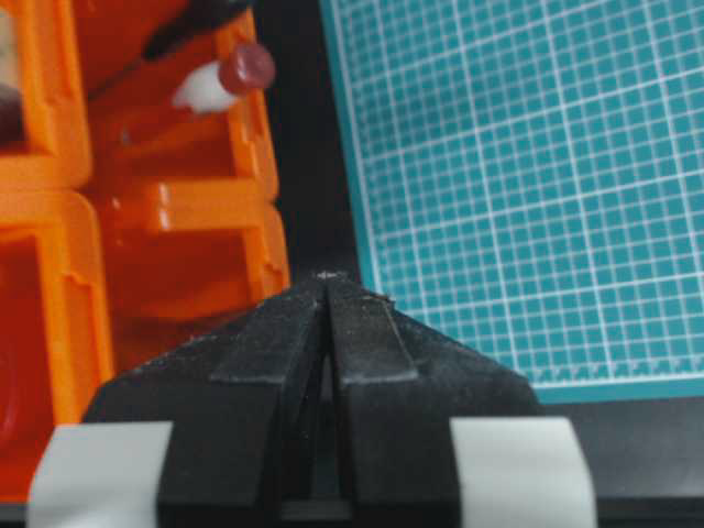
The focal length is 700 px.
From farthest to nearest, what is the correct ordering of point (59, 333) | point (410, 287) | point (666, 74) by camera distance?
1. point (410, 287)
2. point (666, 74)
3. point (59, 333)

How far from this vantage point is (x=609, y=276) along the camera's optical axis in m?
0.37

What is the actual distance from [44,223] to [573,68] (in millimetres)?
293

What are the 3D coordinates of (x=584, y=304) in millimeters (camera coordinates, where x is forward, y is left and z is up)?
(379, -133, -24)

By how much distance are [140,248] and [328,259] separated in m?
0.17

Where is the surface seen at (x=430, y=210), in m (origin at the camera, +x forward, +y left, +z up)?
(0.428, -0.056, 0.030)

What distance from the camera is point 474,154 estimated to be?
0.41 m

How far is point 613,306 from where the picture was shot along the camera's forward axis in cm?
37.1

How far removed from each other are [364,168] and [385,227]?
0.04 metres

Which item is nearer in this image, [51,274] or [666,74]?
[51,274]

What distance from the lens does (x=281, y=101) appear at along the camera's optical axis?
1.596ft

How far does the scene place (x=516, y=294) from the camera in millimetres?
399

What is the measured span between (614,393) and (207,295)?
0.22 meters

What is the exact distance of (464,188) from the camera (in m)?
0.42

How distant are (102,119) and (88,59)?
0.03 metres

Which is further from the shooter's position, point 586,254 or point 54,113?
point 586,254

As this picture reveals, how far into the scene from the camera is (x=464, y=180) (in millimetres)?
416

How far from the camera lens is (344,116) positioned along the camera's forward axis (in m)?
0.46

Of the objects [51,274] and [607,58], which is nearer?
[51,274]

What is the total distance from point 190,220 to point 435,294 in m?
0.19

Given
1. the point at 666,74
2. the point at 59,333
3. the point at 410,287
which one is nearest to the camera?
the point at 59,333

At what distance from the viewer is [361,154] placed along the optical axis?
453 millimetres

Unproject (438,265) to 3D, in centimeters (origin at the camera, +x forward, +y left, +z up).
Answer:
(42.4, -6.0, -0.4)
